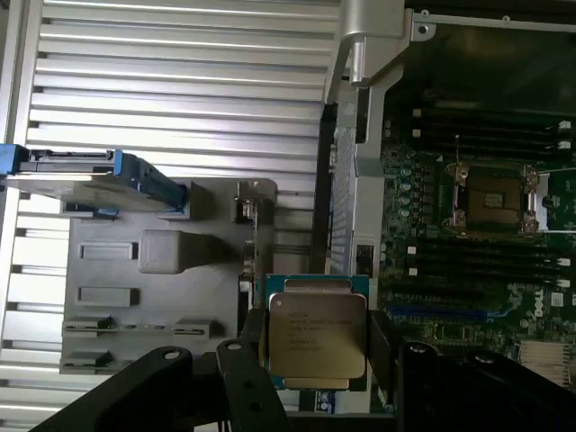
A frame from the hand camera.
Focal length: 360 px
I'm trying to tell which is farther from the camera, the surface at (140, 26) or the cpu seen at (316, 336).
The surface at (140, 26)
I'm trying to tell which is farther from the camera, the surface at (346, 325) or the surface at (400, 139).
The surface at (400, 139)
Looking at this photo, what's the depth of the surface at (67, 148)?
0.387 meters
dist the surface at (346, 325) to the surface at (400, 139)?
0.275 meters
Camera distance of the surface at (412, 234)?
0.356 meters
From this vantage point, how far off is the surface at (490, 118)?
0.364 meters
